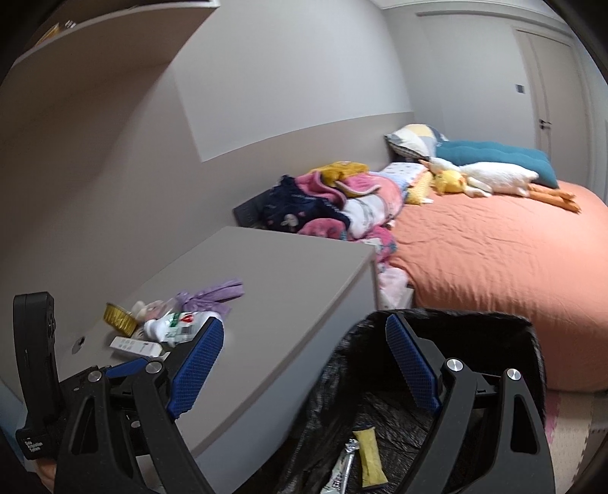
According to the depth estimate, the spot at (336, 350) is 353 mm from the camera.
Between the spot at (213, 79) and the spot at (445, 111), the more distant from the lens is the spot at (445, 111).
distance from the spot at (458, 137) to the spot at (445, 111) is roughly 329 mm
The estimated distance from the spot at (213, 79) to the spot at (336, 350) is 819 mm.
